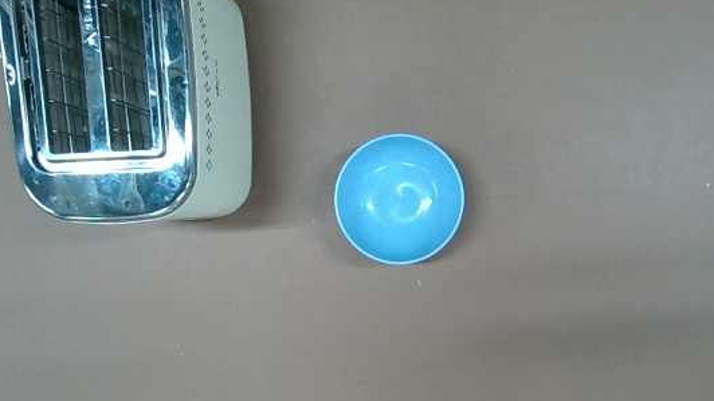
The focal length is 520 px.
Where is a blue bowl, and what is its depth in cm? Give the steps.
Position in the image: (399, 188)
Opposite edges: (334, 199), (463, 199)
Span in the image = 463 - 334 = 129 px
Physical span ~ 13.8 cm
Distance from the camera = focal length * physical span / span in the image = 520 * 13.8 / 129 = 55.6 cm
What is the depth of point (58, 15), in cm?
44.2
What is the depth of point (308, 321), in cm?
61.6
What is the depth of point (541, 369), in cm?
61.2
